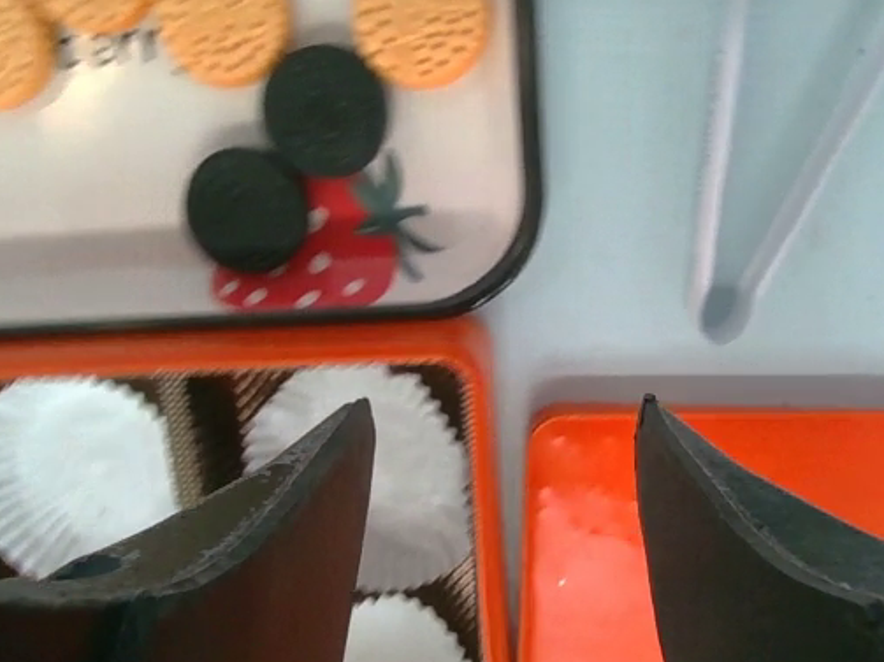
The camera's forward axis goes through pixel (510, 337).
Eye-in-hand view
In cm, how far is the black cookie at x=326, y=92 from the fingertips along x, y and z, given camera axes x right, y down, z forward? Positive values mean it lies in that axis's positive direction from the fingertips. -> (-6.3, -10.3, 11.5)
